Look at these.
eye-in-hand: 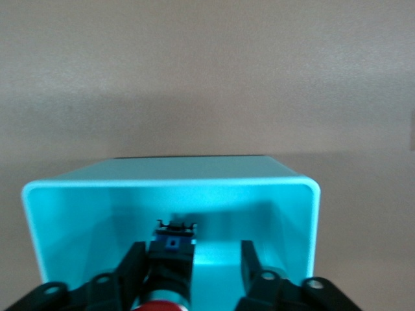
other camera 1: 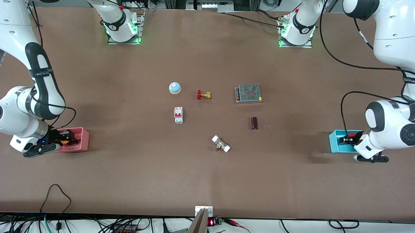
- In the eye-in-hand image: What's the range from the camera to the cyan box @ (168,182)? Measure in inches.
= 4.6
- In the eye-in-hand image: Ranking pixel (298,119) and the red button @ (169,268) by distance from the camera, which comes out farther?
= pixel (298,119)
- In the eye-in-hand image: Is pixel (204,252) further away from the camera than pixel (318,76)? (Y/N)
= Y
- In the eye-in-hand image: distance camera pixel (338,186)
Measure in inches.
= 7.3
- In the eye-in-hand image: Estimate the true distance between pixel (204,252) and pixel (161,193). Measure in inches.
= 2.4
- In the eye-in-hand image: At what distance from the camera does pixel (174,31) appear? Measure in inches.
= 6.4
